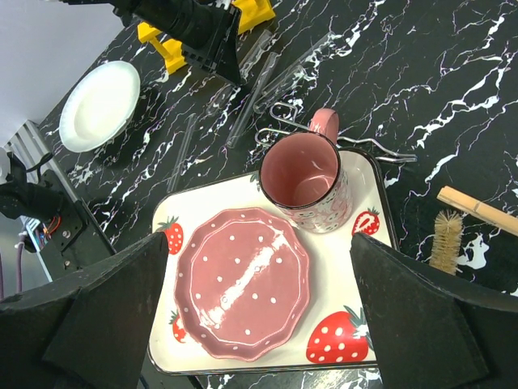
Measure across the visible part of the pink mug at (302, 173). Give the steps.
Real size ≈ 8.7 cm
Edge pixels: (259, 181), (342, 167)
Size in pixels = √((342 - 259)² + (181 - 167)²) = 84 px
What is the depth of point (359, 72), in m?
0.476
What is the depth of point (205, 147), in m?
0.540
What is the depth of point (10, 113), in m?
0.756
